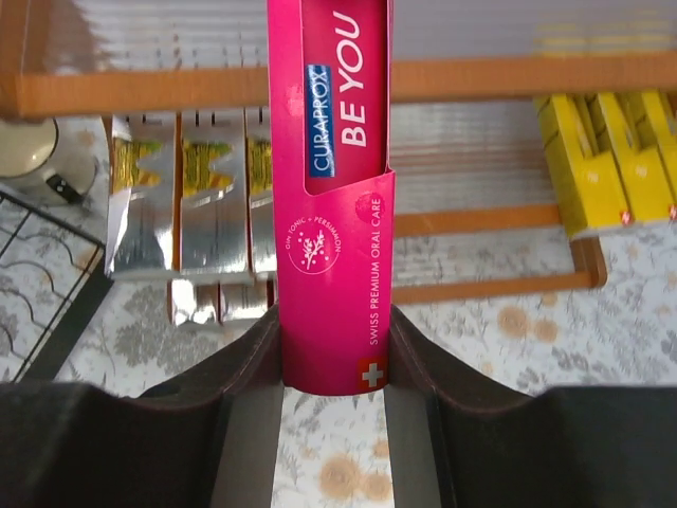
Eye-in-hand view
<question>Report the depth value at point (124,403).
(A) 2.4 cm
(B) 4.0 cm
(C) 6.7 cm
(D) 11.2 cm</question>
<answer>(B)</answer>
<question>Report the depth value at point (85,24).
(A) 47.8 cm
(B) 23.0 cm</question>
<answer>(B)</answer>
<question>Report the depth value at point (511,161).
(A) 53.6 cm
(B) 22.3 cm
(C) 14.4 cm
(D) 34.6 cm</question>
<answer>(A)</answer>
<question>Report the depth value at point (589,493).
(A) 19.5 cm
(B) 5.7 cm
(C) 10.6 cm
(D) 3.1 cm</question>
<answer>(D)</answer>
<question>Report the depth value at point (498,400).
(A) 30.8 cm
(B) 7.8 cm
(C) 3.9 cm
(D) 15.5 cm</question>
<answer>(C)</answer>
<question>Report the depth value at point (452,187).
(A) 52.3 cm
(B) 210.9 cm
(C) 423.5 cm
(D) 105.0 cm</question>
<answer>(A)</answer>
